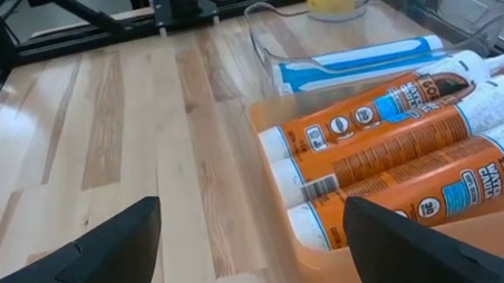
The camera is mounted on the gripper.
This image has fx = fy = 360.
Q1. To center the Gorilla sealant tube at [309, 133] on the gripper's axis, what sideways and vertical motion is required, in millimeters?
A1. 76 right, 54 down

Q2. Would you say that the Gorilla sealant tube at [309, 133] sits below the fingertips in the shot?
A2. no

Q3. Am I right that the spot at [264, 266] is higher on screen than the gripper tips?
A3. no

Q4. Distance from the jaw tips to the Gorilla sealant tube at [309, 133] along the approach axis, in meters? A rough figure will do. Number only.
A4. 0.22

